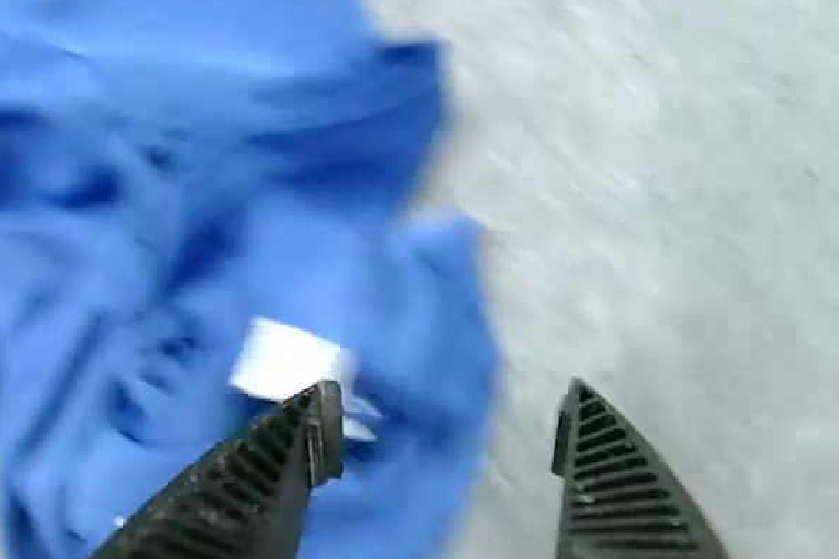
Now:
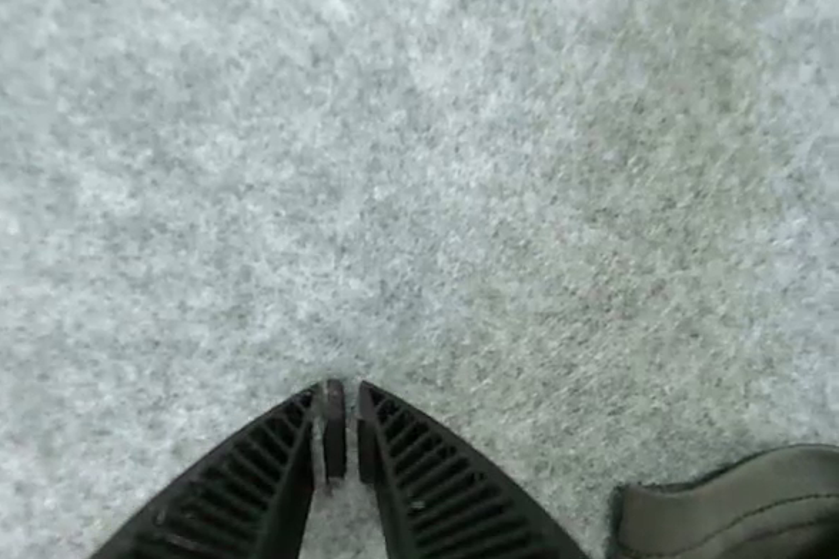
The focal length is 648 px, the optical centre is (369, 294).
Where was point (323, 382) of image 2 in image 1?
moved
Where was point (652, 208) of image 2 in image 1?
out of view
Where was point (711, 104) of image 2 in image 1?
out of view
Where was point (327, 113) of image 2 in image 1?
out of view
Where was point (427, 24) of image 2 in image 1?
out of view
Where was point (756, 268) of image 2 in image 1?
out of view
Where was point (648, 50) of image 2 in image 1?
out of view
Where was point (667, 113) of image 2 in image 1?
out of view
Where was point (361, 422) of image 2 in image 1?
on the gripper
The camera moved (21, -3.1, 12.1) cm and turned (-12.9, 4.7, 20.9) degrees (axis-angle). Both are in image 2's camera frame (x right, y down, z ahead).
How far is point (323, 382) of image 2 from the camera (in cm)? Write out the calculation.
Match in image 1: it moved, so can't triangulate
Estimated depth ≈ 11.7 cm
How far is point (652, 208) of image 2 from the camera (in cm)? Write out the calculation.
Match in image 1: out of view, so can't triangulate
Estimated depth ≈ 12.4 cm
